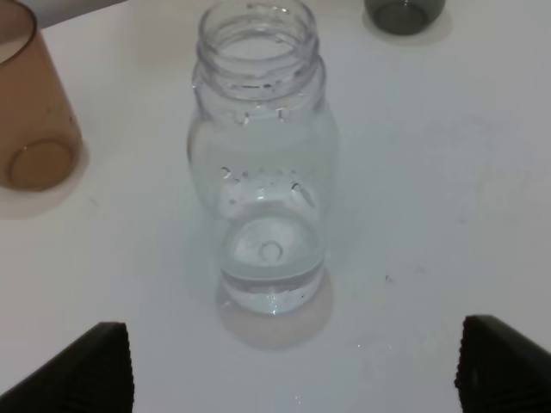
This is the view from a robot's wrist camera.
**distance camera point [506, 210]**
approx. 28.1 cm

**Range to point [65, 62]?**
approx. 37.8 cm

**Along the viewing direction, how far away is point [368, 49]?**
approx. 37.4 cm

**Estimate the distance between the camera and point [404, 353].**
approx. 23.4 cm

**please estimate depth for point [324, 212]**
approx. 28.1 cm

**What is the direct line distance between point [506, 210] and point [65, 62]?**
approx. 30.8 cm

**How long would a straight line from point [154, 45] to point [324, 212] be?**
approx. 19.7 cm

**Say whether point [154, 45] is located less than 20 cm from the camera that shot this. True or false?**
false

